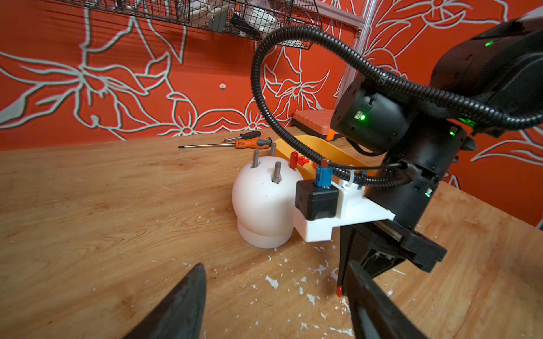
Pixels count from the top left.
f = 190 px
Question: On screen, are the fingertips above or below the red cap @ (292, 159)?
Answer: In the image, the fingertips are below the red cap @ (292, 159).

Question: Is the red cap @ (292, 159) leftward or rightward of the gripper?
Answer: The red cap @ (292, 159)? right.

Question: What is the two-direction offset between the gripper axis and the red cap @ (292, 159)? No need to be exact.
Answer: Move the gripper 3 cm right and 3 cm down.

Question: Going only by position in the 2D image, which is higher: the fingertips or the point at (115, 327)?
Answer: The fingertips are higher in the 2D image.

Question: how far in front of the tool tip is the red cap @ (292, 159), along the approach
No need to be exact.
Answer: 19 cm from the fingertips.

